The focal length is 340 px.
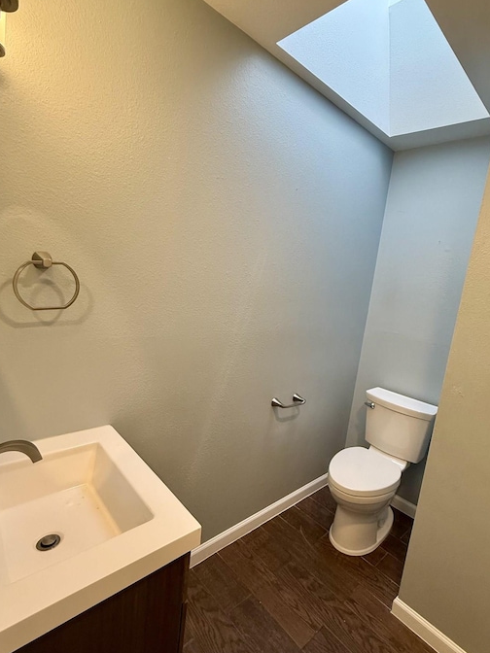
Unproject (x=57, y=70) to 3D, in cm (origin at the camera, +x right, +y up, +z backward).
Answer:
(-52, 72, -99)

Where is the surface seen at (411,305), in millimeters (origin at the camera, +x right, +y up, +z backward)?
(1069, 133, -2077)

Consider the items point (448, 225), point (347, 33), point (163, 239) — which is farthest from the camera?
point (448, 225)

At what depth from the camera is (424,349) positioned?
79.7 inches

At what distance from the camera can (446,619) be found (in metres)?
1.34

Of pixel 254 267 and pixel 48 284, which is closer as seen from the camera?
pixel 48 284

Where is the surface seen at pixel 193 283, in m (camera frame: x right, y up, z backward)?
(-0.20, 0.17, -1.38)

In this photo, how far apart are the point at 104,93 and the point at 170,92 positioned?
23 cm

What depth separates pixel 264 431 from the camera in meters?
1.82

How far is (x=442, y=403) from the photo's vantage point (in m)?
1.31

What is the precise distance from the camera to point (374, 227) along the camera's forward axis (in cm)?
214

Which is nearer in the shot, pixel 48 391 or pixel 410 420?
pixel 48 391

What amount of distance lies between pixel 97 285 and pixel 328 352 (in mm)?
1417

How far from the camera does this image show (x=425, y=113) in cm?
174

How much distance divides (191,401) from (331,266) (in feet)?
3.57

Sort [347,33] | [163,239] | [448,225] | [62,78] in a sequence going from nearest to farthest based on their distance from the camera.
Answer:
[62,78], [163,239], [347,33], [448,225]

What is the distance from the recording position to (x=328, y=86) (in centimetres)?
153

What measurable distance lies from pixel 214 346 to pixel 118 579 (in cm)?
92

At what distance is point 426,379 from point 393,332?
1.17 ft

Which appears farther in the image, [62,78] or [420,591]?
[420,591]

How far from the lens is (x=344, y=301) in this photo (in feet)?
6.89

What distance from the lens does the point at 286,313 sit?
5.76 ft

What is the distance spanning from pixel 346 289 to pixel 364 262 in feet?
0.78
